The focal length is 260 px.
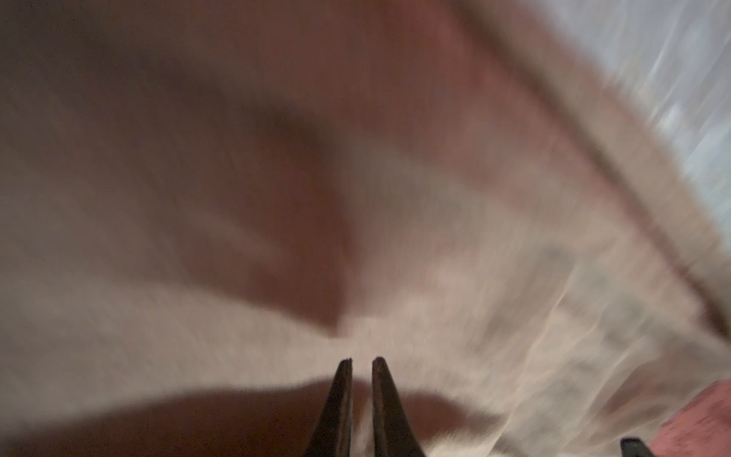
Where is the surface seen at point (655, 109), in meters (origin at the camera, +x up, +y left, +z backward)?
(0.048, -0.128, -0.112)

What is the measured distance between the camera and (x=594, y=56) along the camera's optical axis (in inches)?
3.63

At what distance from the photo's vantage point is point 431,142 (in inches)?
3.40

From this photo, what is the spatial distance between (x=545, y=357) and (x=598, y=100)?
133 mm

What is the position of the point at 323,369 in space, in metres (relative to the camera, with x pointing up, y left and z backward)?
(-0.059, 0.017, -0.112)

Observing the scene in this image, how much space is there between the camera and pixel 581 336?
0.158 meters

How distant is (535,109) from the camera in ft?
0.307

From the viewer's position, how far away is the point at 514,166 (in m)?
0.099

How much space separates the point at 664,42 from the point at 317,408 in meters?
0.205

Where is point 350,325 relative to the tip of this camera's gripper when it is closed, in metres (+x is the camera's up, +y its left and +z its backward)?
(0.012, 0.005, -0.014)

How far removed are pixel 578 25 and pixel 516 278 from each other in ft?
0.301

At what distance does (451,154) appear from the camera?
90mm

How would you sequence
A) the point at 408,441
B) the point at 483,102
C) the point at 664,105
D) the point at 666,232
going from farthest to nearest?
the point at 666,232 > the point at 664,105 > the point at 483,102 > the point at 408,441

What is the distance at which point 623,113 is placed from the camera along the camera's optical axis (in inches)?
4.23

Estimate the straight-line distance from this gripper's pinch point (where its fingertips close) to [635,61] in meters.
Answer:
0.153

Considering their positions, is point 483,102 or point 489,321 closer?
point 483,102

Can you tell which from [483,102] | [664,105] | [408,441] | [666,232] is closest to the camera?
[408,441]

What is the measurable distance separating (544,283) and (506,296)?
2.1 centimetres

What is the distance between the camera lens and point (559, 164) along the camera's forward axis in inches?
4.16

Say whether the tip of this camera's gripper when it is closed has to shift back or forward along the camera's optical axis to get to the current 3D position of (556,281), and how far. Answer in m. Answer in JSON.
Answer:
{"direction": "forward", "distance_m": 0.032}

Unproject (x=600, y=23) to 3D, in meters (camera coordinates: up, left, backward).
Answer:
(0.065, -0.081, -0.087)

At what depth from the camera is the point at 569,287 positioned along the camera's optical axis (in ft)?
0.430

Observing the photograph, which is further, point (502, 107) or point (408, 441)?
point (502, 107)

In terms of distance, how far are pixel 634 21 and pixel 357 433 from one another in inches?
7.71

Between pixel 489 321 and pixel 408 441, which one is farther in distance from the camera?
pixel 489 321
